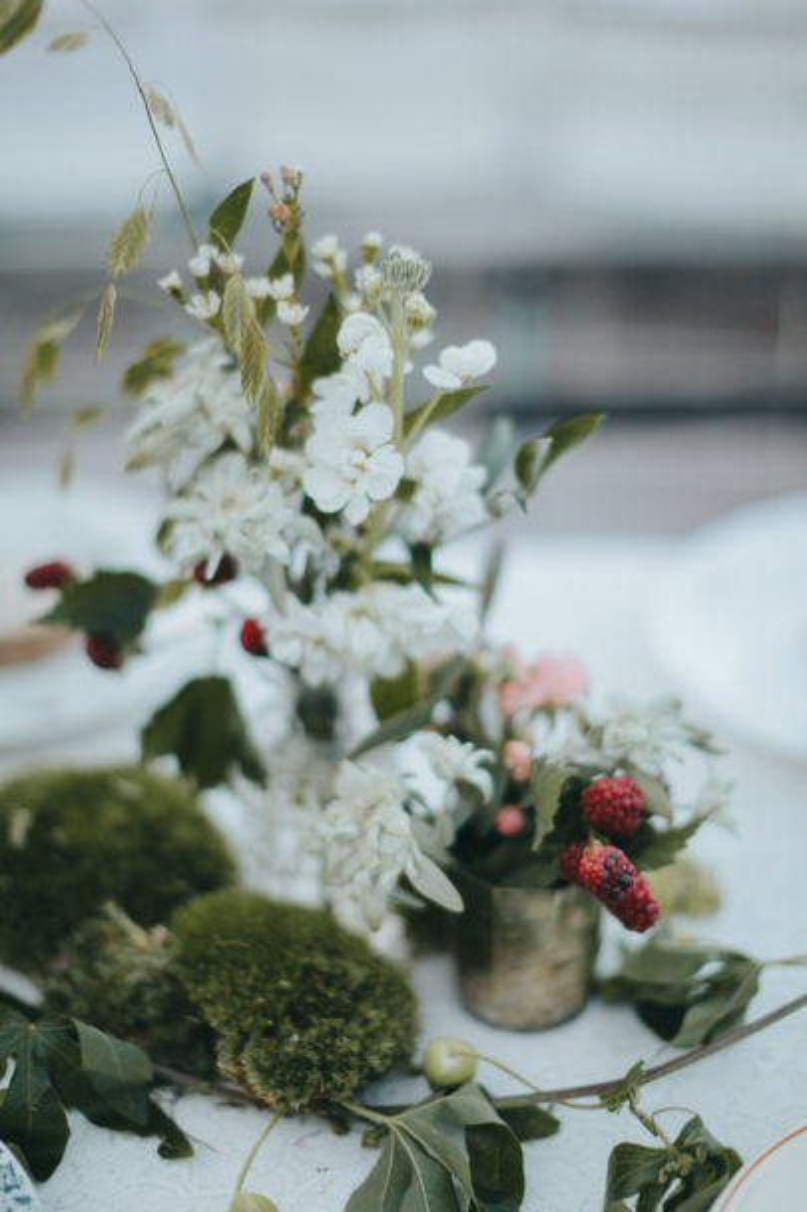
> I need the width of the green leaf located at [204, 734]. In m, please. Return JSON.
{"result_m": 0.055}
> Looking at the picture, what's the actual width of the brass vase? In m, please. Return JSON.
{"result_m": 0.065}
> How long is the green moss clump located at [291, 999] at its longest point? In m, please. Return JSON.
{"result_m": 0.102}
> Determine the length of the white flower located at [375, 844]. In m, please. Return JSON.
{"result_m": 0.068}
